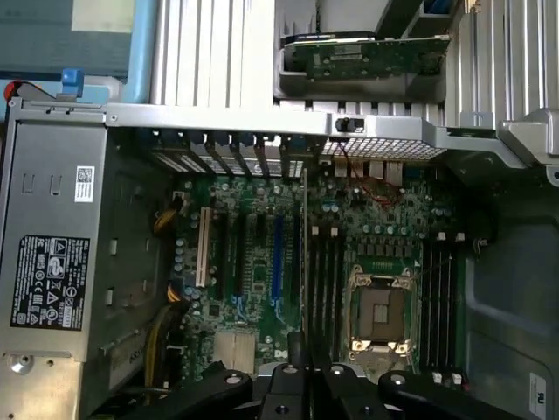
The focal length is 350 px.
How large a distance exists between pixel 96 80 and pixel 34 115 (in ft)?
0.19

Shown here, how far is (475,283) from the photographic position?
36.5 centimetres

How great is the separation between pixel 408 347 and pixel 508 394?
3.79 inches

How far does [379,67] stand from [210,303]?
1.024 ft

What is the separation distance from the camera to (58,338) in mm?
235

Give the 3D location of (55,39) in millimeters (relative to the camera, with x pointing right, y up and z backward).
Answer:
(-257, 201, -392)

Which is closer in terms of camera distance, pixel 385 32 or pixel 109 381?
pixel 109 381

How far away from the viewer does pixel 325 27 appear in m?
0.41

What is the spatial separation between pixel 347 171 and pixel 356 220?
0.183 ft

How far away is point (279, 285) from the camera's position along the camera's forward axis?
37.5 cm

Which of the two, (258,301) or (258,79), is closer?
(258,301)

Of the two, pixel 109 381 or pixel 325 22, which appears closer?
pixel 109 381

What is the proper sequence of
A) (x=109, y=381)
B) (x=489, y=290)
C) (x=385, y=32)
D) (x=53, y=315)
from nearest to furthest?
(x=53, y=315) → (x=109, y=381) → (x=489, y=290) → (x=385, y=32)

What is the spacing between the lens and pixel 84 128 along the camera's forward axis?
0.803 ft

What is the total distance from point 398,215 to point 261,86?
0.22 meters

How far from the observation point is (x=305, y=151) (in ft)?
0.92

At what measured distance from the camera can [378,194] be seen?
0.39 m

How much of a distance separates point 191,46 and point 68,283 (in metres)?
0.32

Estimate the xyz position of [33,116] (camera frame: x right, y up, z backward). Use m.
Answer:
(-0.175, 0.069, -0.243)

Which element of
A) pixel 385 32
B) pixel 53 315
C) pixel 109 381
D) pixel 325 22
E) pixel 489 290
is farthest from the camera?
pixel 325 22

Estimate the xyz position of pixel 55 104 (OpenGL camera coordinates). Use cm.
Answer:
(-16.1, 7.9, -24.6)

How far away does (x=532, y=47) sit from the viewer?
416 mm

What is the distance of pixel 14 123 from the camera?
0.24 m
